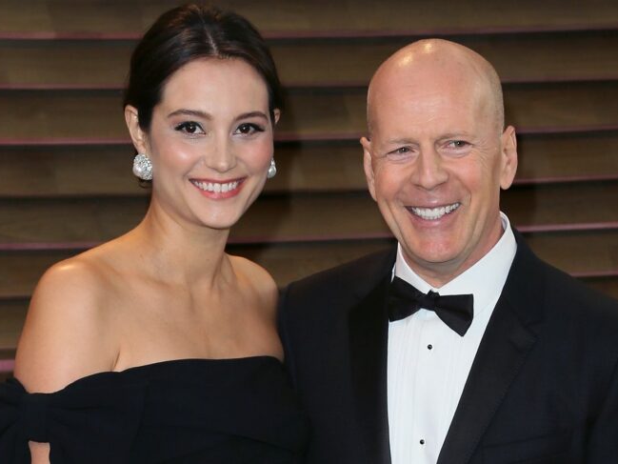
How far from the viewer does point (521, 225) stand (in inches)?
318

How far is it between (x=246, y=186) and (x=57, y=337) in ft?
2.38

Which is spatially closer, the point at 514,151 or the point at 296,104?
the point at 514,151

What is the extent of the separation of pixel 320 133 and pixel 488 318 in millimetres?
3182

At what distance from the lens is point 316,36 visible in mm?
7863

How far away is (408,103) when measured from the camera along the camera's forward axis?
4711mm

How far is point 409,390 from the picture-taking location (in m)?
4.75

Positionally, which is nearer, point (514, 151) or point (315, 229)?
point (514, 151)

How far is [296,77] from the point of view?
7.88m

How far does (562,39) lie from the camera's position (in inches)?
323

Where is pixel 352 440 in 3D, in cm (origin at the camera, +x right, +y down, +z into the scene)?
(9, 44, 483)

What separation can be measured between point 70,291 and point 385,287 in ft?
2.53

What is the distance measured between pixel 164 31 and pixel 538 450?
1317 mm

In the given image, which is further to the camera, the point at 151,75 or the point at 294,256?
the point at 294,256

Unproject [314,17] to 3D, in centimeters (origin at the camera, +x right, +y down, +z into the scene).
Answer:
(2, -73, 788)

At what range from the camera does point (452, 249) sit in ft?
15.6

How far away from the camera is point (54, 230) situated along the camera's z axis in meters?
7.80

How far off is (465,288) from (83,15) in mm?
3156

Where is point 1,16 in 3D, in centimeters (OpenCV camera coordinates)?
(-101, -71, 761)

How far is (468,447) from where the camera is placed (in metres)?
4.47

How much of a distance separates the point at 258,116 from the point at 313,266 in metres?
2.99
